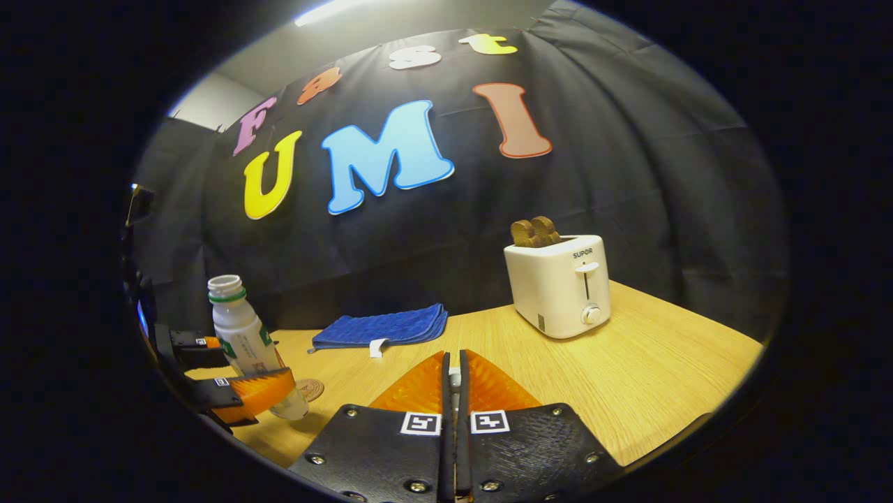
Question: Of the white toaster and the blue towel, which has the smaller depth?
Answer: The white toaster

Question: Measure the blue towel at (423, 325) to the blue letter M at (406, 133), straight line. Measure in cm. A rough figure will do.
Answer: 53 cm

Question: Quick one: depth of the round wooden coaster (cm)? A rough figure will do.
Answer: 25 cm

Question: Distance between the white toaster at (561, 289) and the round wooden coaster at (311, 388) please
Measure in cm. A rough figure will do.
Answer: 42 cm

